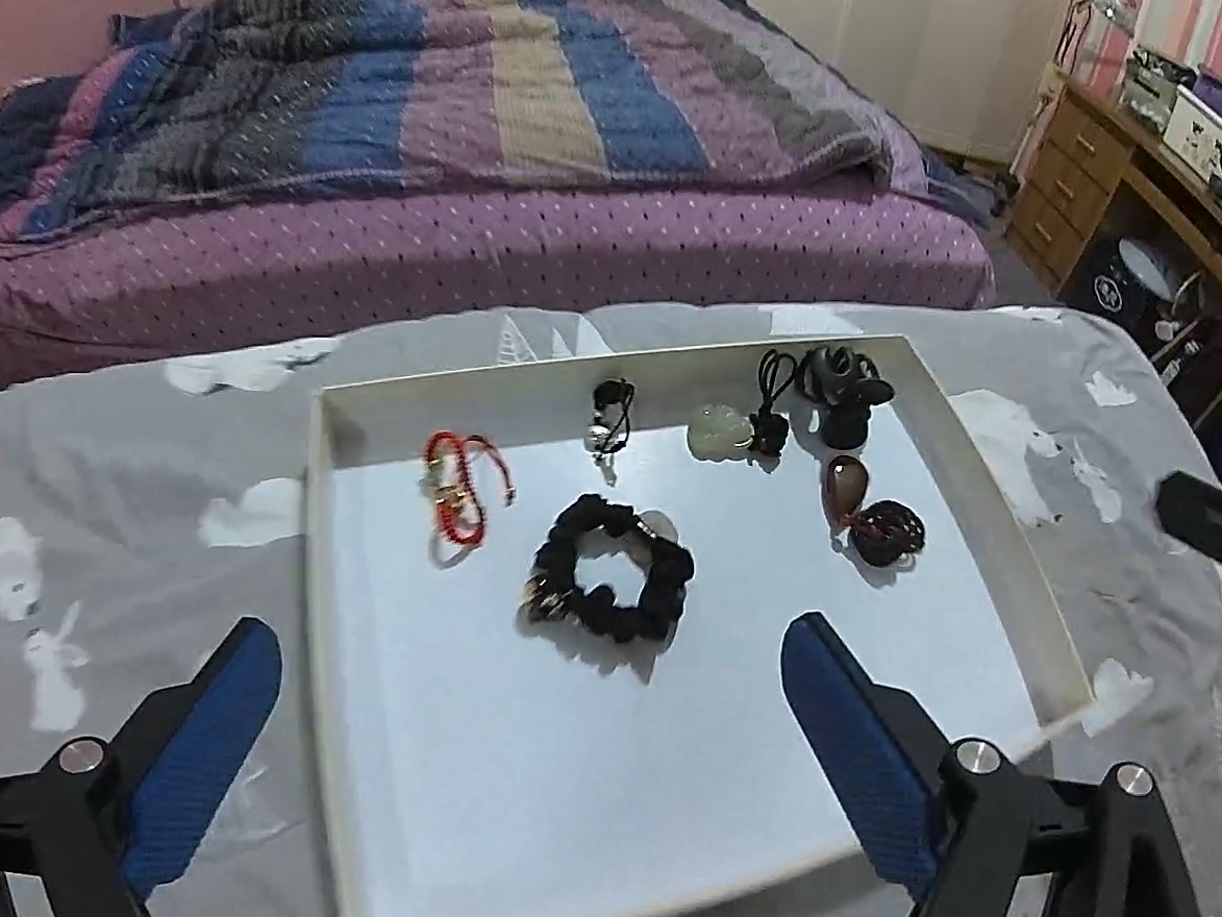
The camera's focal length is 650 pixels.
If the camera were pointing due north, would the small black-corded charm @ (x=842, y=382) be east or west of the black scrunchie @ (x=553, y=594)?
east

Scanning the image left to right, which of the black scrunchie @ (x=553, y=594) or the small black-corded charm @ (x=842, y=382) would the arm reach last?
the small black-corded charm

